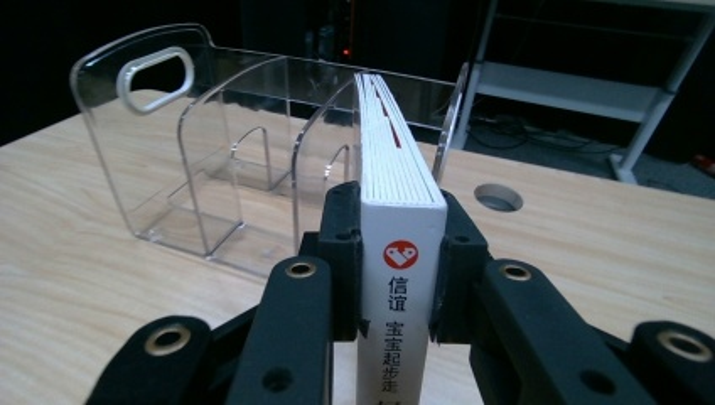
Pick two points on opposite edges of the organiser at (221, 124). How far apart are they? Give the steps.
Actual span ≈ 18.5 cm
Edge pixels: (182, 248), (234, 49)
Span in the image = sqrt((234 - 182)^2 + (248 - 49)^2) = 206 px
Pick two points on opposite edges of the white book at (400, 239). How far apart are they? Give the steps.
Actual span ≈ 1.6 cm
Edge pixels: (364, 239), (441, 239)
Span in the image = 441 - 364 = 77 px
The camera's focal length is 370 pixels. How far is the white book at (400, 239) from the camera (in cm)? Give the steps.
Depth = focal length * actual span / span in the image = 370 * 1.6 / 77 = 7.7 cm
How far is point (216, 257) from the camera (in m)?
0.295
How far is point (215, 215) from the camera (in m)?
0.282
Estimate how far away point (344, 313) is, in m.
0.079
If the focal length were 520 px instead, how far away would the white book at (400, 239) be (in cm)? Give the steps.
Depth = focal length * actual span / span in the image = 520 * 1.6 / 77 = 10.8 cm
